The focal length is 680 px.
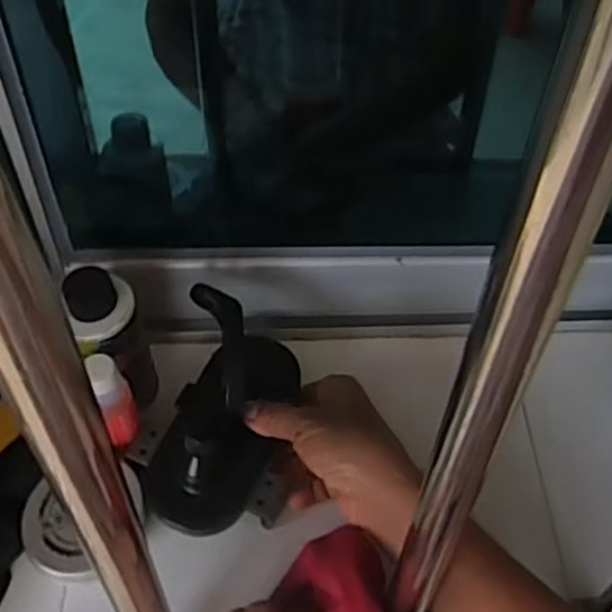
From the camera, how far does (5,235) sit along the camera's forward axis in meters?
0.148

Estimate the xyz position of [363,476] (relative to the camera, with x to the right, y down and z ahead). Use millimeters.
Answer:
(32, 89, 381)

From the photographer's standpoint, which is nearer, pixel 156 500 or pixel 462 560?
pixel 462 560

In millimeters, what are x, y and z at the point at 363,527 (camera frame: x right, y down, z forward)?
(32, 116, 386)

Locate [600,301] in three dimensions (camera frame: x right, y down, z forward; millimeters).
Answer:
(243, -5, 548)

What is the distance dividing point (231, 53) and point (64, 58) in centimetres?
24.1

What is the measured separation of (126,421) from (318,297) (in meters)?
0.153

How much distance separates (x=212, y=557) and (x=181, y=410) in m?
0.090

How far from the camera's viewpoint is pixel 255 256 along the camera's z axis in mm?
486

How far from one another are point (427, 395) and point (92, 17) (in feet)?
6.495

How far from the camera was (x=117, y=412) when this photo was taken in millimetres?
420

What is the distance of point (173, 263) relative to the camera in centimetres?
47.8

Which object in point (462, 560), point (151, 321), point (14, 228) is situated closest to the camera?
point (14, 228)

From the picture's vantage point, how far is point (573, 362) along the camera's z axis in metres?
0.559

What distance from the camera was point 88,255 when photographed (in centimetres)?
46.8

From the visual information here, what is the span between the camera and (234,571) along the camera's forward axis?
1.468ft

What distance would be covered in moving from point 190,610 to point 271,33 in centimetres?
57.5

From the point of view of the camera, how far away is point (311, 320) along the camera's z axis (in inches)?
20.44

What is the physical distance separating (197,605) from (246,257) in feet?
0.705

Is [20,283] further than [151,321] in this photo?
No

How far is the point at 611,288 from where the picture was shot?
538mm

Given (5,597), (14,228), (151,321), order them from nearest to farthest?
1. (14,228)
2. (5,597)
3. (151,321)
